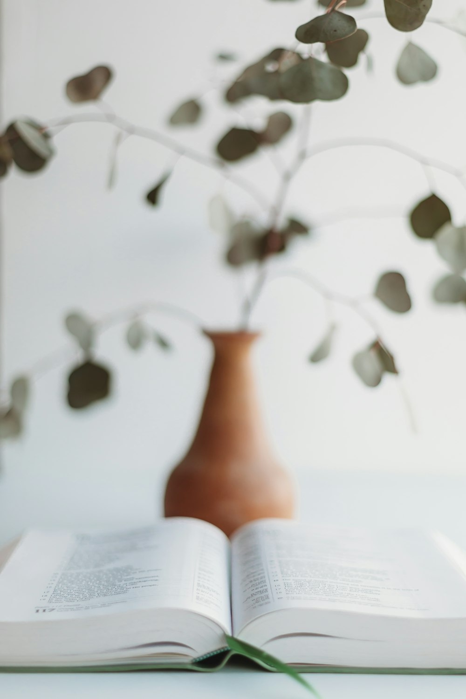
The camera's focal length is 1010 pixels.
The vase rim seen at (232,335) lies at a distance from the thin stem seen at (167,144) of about three hundred seventy-seven millimetres.
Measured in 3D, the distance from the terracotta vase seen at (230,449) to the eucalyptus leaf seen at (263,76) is three hundred sixty-seven millimetres.
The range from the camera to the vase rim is one thousand five millimetres.
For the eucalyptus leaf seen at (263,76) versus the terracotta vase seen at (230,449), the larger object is the terracotta vase.
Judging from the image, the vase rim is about fifty-eight millimetres long.
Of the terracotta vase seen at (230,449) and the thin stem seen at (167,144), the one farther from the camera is the thin stem.
